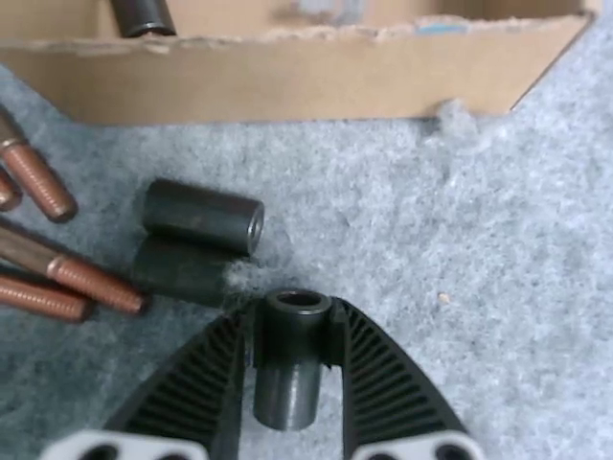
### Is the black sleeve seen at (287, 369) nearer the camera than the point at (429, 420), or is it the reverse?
the point at (429, 420)

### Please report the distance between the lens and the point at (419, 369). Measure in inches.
3.7 in

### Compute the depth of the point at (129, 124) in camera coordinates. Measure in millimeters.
149 mm

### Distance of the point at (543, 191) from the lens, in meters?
0.145 m

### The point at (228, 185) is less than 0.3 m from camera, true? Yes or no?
yes

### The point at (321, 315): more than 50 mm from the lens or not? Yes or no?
yes

